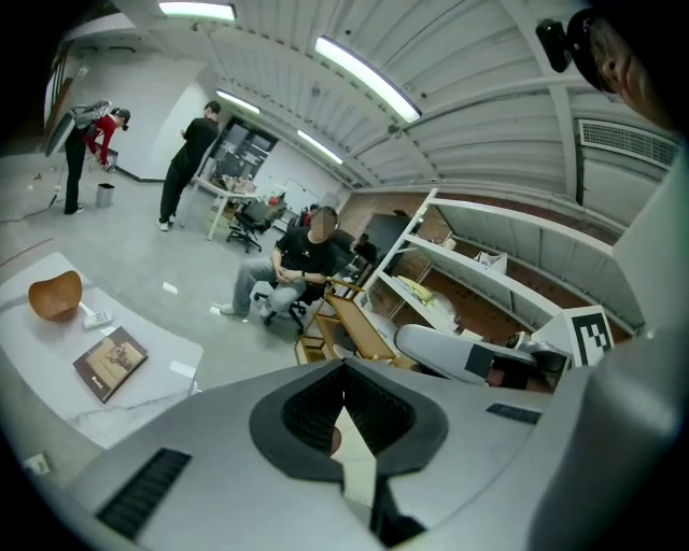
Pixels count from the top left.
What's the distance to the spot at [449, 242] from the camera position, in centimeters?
105.8
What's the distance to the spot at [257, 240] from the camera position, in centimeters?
311.9
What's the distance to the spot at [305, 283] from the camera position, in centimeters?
134.9
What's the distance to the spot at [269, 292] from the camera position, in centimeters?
193.5
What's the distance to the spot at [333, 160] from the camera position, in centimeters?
410.0
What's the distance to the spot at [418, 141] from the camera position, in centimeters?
184.8
